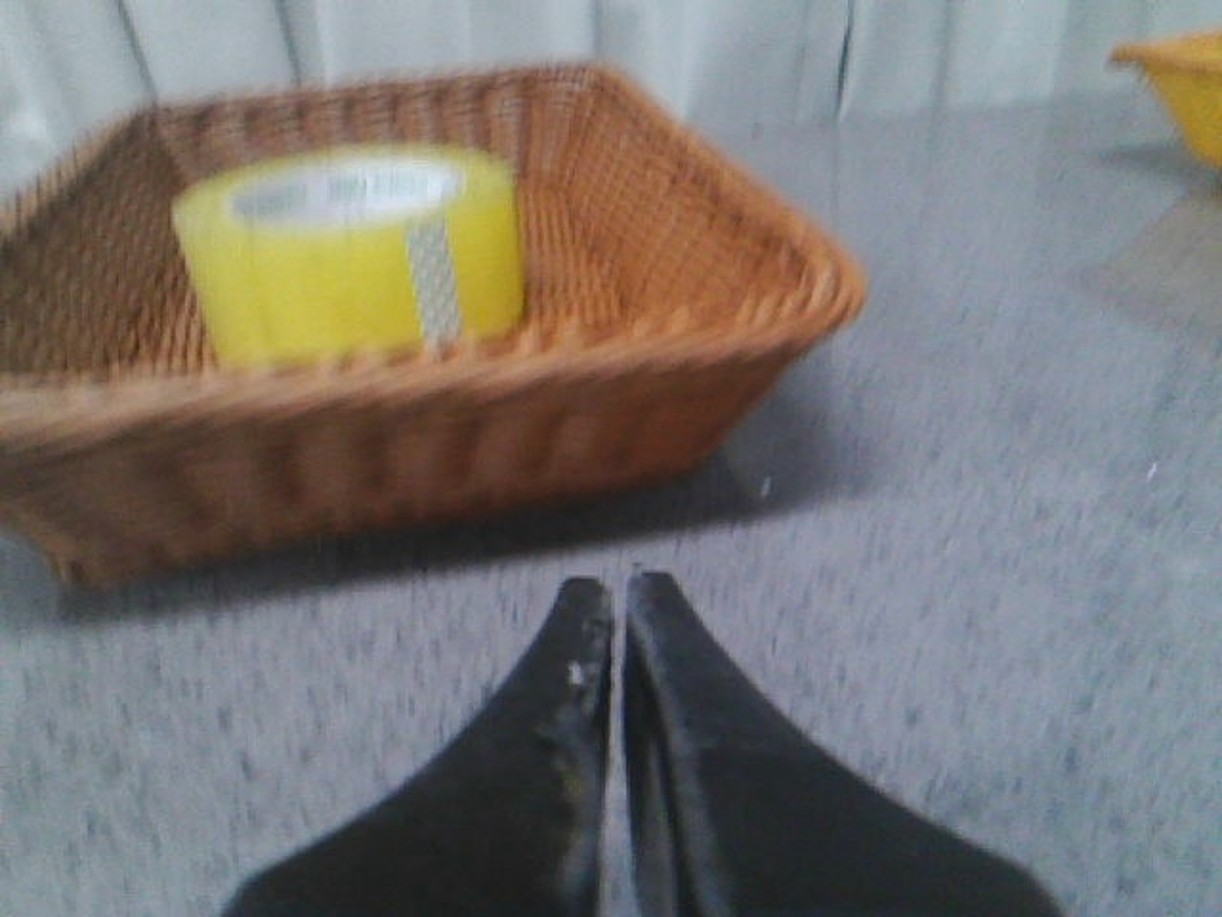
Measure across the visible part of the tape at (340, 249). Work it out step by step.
Actual span ~ 10.4 cm
Edges: (188, 267), (516, 232)
Span in the image = sqrt((516 - 188)**2 + (267 - 232)**2) = 330 px
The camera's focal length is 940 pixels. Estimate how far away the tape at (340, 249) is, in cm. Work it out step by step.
Distance from the camera = focal length * actual span / span in the image = 940 * 10.4 / 330 = 29.6 cm
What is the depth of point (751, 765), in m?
0.07
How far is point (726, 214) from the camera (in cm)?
29.8
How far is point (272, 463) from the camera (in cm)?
20.8
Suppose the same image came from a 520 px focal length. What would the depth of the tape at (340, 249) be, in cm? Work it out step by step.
Distance from the camera = focal length * actual span / span in the image = 520 * 10.4 / 330 = 16.4 cm
